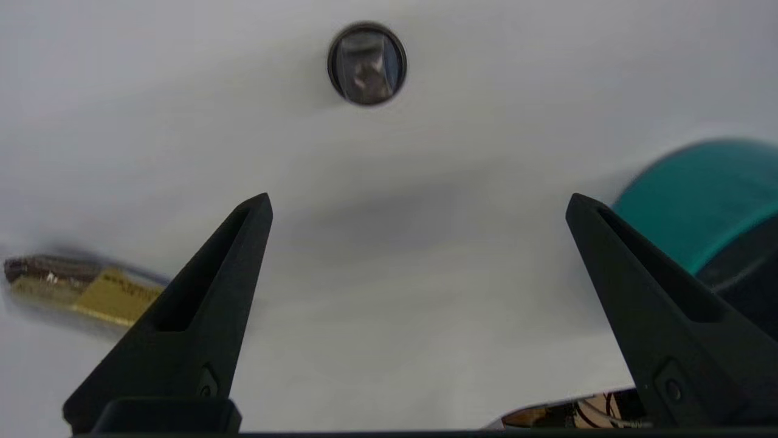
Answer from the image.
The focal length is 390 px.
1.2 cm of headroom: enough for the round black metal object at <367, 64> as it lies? no
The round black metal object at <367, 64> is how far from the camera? Looking through the camera, the round black metal object at <367, 64> is about 14.9 cm away.
